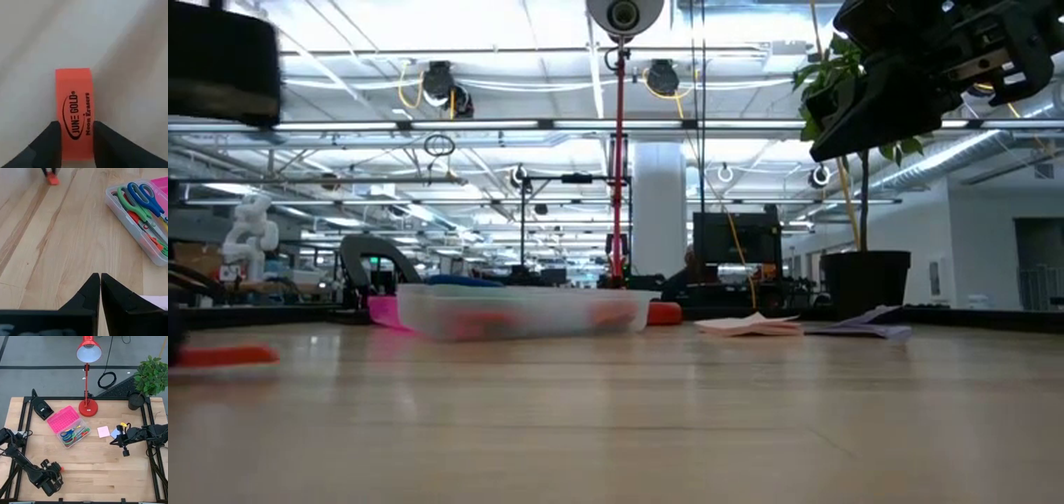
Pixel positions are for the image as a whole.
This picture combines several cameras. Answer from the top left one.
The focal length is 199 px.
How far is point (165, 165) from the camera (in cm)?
6.0
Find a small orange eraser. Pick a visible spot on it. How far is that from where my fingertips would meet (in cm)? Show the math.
Where the fingertips would meet: at (77, 131), depth ≈ 11.0 cm
Small orange eraser: at (75, 117), depth ≈ 10.5 cm
Forward = object depth − fingertip depth = 10.5 − 11.0 = -0.5 cm
Right of the fingertips ≈ -0.2 cm
Down from the fingertips ≈ -0.8 cm
Straight-line distance = √(forward² + right² + down²) = √((-0.5)² + (-0.2)² + (-0.8)²) = 1.0 cm
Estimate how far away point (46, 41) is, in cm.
12.7
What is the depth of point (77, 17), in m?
0.129
